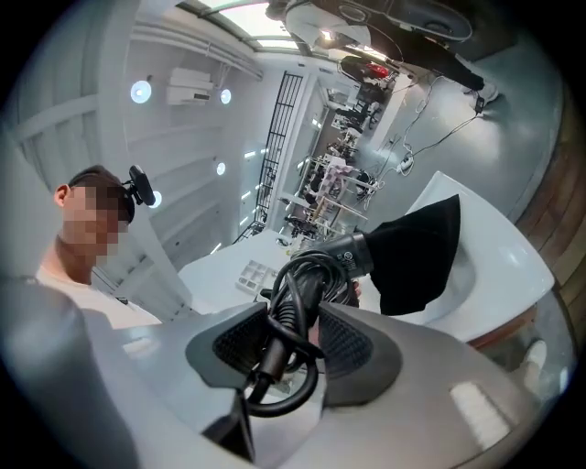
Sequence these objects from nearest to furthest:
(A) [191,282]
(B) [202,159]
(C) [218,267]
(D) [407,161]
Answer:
1. (D) [407,161]
2. (A) [191,282]
3. (C) [218,267]
4. (B) [202,159]

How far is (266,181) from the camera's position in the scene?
689.7 centimetres

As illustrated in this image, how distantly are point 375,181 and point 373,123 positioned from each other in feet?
9.650

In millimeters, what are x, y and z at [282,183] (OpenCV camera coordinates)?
(-474, -2395, 6291)

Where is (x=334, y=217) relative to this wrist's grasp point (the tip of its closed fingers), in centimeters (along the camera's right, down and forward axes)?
(59.0, -28.8, 176.1)

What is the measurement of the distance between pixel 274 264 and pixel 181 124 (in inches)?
231.01

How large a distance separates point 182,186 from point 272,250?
442.6cm

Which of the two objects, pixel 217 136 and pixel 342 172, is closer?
pixel 342 172

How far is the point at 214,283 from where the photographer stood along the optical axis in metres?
3.562

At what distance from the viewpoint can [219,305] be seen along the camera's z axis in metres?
3.120

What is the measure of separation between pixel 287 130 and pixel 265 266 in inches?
208.92

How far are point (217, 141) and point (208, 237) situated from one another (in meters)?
5.055

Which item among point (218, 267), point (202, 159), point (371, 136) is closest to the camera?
point (371, 136)

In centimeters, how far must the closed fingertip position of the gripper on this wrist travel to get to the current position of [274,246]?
537.1

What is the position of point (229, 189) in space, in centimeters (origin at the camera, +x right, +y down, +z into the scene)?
(-348.7, -250.8, 707.7)

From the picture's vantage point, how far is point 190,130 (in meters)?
3.620

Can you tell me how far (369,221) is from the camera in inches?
65.97

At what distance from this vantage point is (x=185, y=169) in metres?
4.275

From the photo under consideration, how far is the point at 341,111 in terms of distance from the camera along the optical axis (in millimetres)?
2980

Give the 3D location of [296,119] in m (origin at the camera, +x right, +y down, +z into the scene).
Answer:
(0.145, -4.555, 4.569)

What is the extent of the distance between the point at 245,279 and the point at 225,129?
634.5 cm

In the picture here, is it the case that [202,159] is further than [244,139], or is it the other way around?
[244,139]

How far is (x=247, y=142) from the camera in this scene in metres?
5.967

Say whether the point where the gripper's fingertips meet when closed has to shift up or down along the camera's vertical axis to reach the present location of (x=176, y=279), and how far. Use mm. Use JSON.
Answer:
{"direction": "down", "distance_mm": 701}

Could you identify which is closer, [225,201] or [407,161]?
[407,161]

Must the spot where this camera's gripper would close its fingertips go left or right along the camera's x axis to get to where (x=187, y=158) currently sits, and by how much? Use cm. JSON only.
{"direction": "left", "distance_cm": 396.5}

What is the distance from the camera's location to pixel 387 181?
150.0 cm
